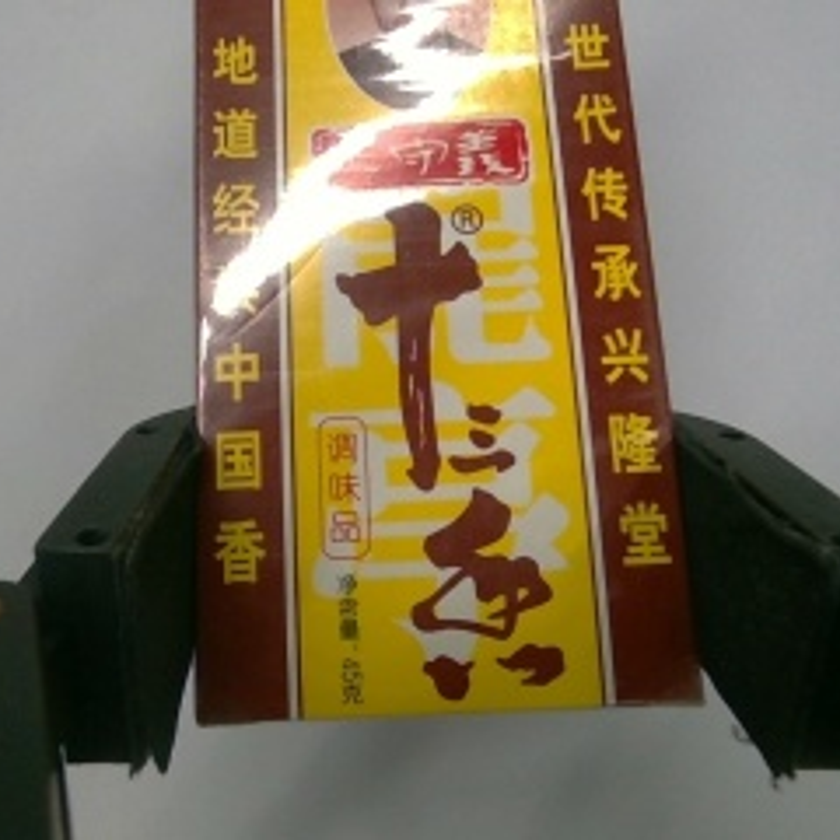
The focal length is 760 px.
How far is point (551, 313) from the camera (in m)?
0.085
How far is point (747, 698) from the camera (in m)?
0.072
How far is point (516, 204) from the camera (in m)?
0.088
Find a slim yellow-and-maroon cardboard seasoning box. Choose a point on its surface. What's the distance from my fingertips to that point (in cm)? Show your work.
Where the fingertips would meet: at (415, 470), depth ≈ 11.4 cm
Slim yellow-and-maroon cardboard seasoning box: at (446, 551), depth ≈ 8.0 cm
Forward = object depth - fingertip depth = 8.0 - 11.4 = -3.4 cm
Right of the fingertips ≈ 0.0 cm
Down from the fingertips ≈ 0.6 cm
Distance = √(forward² + right² + down²) = √((-3.4)² + 0.0² + 0.6²) = 3.5 cm
